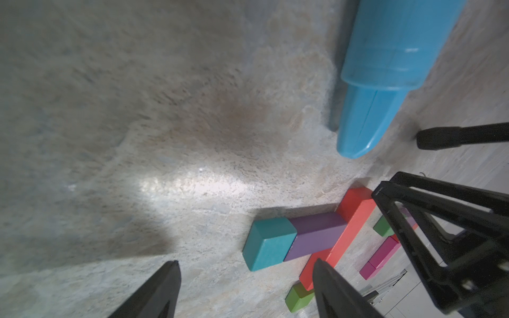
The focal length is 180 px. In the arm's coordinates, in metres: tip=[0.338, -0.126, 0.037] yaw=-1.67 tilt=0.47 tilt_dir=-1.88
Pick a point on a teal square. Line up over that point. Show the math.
Teal square: at (271, 241)
Where the gripper would land: (231, 231)
Offset right in the image ≈ 0.020 m
Offset up in the image ≈ -0.004 m
Image right, in the arm's axes = (cos(yaw), sin(yaw)) = (cos(-1.67), sin(-1.67)) = (-0.099, -0.995)
Image up, in the arm's axes = (-sin(yaw), cos(yaw)) = (0.995, -0.099)
Move = offset right × image right + offset up × image up = 0.020 × (-0.099, -0.995) + (-0.004) × (0.995, -0.099) = (-0.006, -0.020) m
New position = tip + move = (0.338, -0.126) + (-0.006, -0.020) = (0.332, -0.146) m
Distance to move = √((-0.006)² + (-0.020)²) = 0.021 m
Lined up already (within 0.02 m)? 0.021 ≥ 0.02, so no
